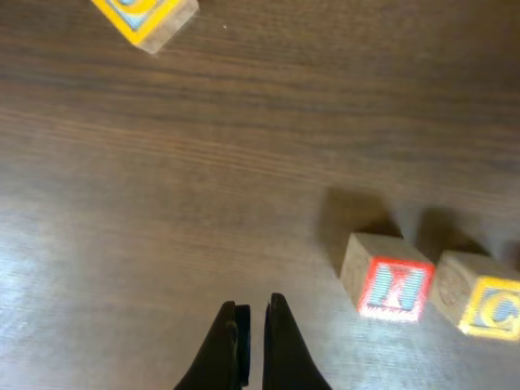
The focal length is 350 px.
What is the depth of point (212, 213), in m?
0.181
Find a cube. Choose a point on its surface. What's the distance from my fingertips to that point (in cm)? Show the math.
Where the fingertips would meet: pixel (240, 320), depth ≈ 9.5 cm
Cube: pixel (387, 272), depth ≈ 15.7 cm
Ahead = object depth − fingertip depth = 15.7 − 9.5 = 6.2 cm
Right of the fingertips ≈ 6.5 cm
Down from the fingertips ≈ 0.1 cm
Straight-line distance = √(ahead² + right² + down²) = √(6.2² + 6.5² + 0.1²) = 9.0 cm
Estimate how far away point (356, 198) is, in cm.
18.0
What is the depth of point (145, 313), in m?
0.195
